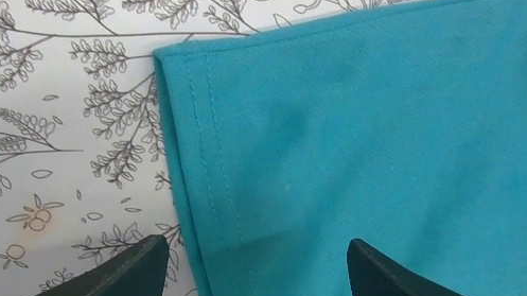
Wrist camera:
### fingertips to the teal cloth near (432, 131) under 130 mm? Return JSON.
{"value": true}

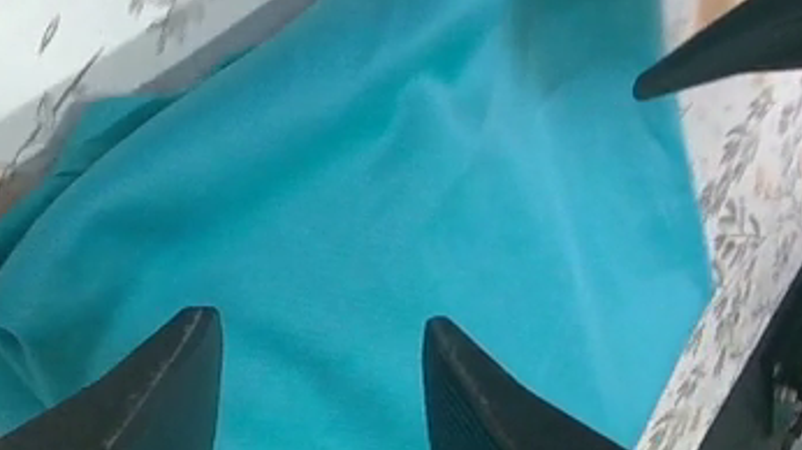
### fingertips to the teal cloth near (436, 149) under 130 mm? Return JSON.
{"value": true}

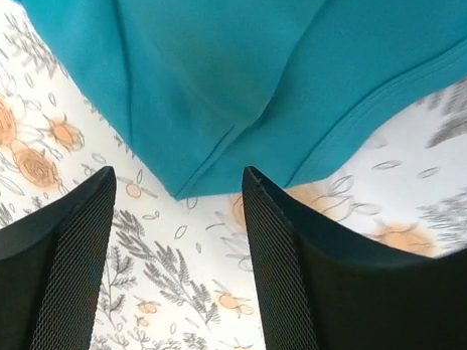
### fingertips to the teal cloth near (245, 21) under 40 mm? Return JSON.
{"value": false}

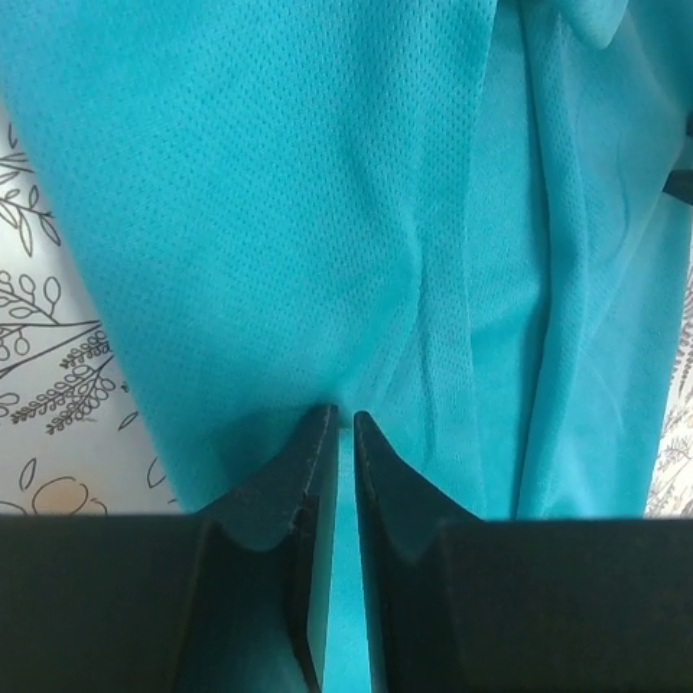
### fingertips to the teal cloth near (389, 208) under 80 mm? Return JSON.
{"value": true}

